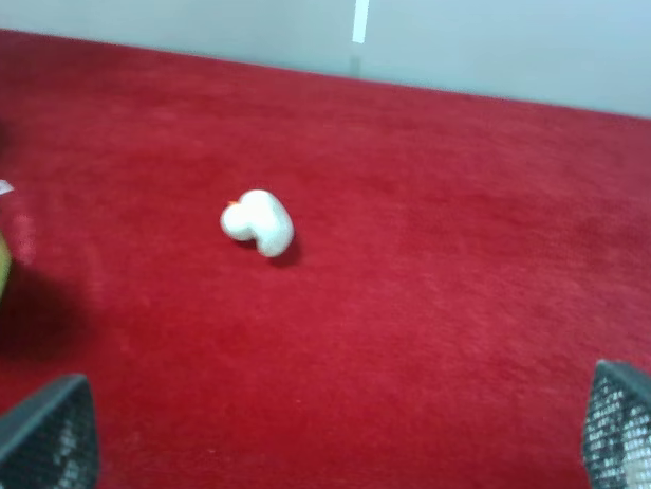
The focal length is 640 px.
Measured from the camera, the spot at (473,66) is 69 cm away.
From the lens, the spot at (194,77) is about 64 cm away.
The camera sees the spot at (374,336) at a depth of 46 cm.
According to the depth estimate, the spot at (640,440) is 10 cm from the camera.
